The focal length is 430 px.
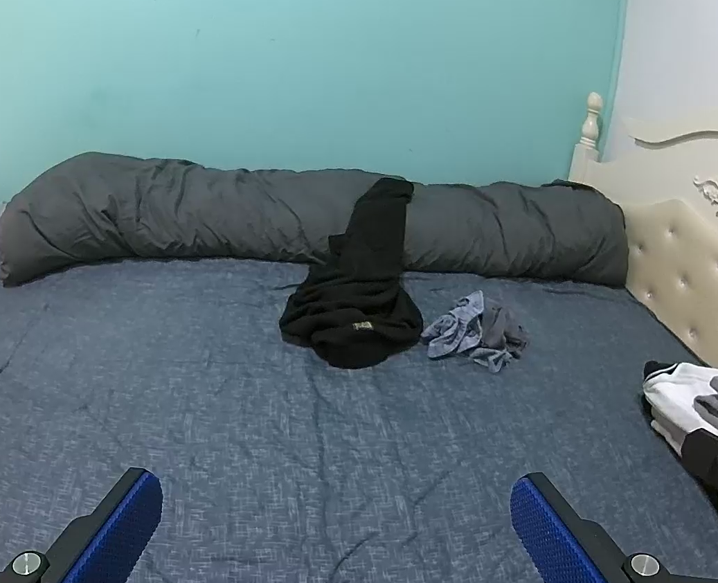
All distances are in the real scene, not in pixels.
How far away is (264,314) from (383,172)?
598mm

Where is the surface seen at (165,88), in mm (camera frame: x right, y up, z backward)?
(-454, 502, -861)

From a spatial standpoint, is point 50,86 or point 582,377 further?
point 50,86

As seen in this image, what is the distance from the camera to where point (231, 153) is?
97.2 cm

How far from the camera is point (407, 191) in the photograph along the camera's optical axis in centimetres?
88.5

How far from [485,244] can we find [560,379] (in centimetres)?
34.3

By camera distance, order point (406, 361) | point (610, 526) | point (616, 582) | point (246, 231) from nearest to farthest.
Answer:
1. point (616, 582)
2. point (610, 526)
3. point (406, 361)
4. point (246, 231)

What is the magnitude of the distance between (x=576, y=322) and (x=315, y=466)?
0.58 meters

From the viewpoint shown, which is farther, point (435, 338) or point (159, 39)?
point (159, 39)

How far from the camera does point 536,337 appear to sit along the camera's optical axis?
2.183ft

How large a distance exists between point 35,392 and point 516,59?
1231 millimetres

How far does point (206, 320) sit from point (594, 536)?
0.59m

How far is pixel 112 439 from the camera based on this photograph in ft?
1.23

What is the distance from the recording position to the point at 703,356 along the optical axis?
2.106 feet

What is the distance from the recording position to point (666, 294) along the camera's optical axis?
0.76 m

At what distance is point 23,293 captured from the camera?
59.4 cm

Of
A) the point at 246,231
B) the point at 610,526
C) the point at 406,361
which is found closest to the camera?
the point at 610,526

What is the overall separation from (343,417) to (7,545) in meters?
0.39

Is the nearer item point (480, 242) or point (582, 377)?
point (582, 377)

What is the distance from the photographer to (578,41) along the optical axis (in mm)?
923

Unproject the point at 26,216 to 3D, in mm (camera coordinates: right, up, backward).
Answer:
(-602, 158, -590)

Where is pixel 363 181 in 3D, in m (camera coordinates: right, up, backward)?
(0.012, 0.235, -0.885)

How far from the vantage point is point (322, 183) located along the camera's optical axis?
849mm
